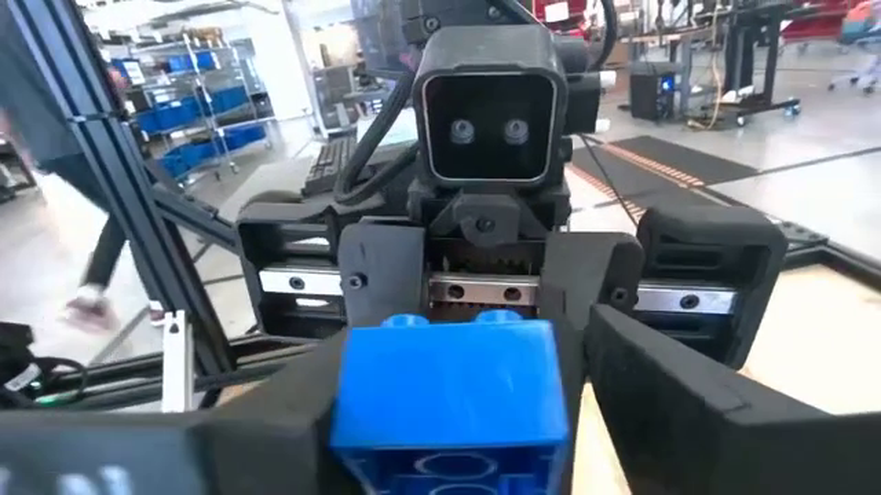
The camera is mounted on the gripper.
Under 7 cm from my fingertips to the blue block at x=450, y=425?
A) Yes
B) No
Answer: A
